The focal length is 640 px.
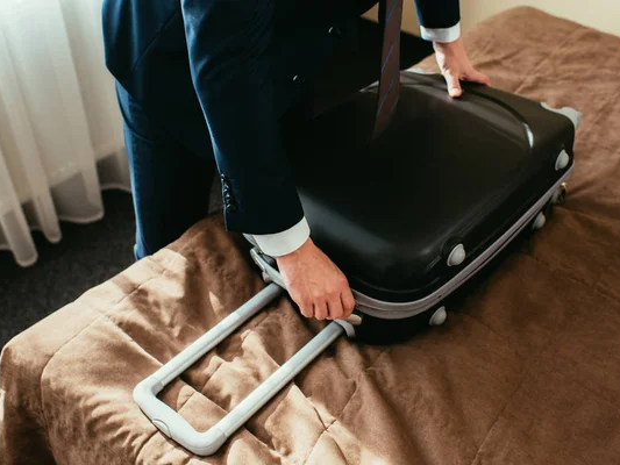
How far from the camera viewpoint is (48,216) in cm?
180

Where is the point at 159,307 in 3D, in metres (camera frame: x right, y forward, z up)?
(-0.24, 1.01, -0.12)

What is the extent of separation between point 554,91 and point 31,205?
1.44m

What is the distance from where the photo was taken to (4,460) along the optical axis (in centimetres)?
101

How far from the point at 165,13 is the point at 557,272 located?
0.76 meters

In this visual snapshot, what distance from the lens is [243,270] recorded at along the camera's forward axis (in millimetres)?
1083

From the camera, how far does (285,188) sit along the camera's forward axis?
2.78 feet

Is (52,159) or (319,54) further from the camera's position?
(52,159)

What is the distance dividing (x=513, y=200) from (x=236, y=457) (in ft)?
1.89

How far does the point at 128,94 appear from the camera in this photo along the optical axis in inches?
41.9

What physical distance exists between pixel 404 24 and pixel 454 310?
215 cm

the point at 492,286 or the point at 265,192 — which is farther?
the point at 492,286

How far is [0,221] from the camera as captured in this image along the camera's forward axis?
1696mm

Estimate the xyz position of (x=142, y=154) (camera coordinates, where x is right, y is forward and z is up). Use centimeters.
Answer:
(-29, 110, 14)

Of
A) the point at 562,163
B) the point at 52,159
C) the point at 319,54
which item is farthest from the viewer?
the point at 52,159

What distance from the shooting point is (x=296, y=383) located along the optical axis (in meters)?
0.94

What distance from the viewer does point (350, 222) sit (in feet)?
3.08

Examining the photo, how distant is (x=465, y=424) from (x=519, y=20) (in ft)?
4.24

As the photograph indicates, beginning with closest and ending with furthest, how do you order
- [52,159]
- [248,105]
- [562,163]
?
[248,105] < [562,163] < [52,159]

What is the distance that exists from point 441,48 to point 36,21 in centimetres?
100

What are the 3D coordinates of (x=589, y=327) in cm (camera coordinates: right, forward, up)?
(44, 101, -15)

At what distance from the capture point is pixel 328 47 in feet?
3.07

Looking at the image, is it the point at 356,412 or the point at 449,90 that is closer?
the point at 356,412
